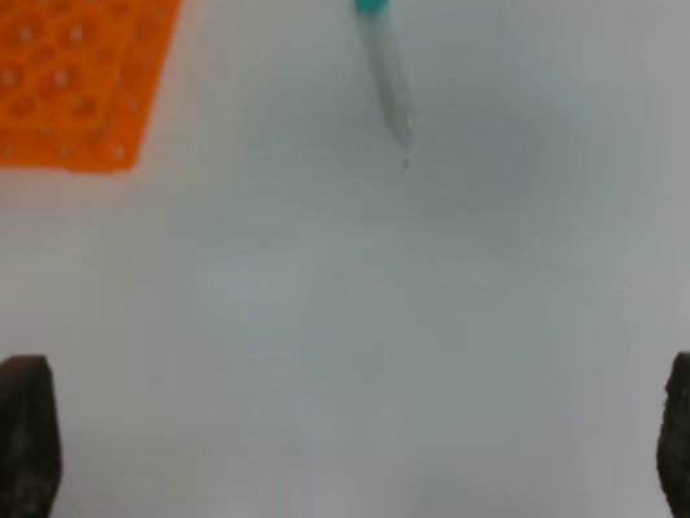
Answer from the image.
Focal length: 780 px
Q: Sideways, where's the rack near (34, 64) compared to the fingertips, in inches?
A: Left: 6.7 inches
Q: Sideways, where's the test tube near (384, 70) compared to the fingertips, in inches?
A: Right: 1.2 inches
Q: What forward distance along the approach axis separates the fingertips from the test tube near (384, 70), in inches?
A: About 14.8 inches
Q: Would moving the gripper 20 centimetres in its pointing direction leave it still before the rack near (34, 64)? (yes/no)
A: Yes
